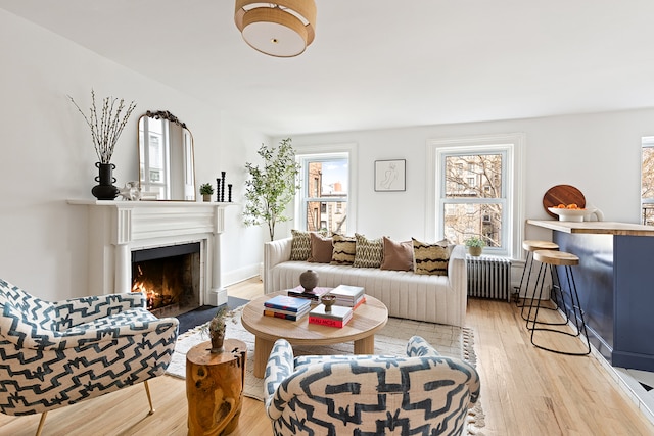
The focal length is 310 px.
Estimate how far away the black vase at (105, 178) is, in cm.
259.0
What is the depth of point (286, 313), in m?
2.239
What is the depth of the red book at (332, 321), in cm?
211.1
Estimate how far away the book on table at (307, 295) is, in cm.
263.5
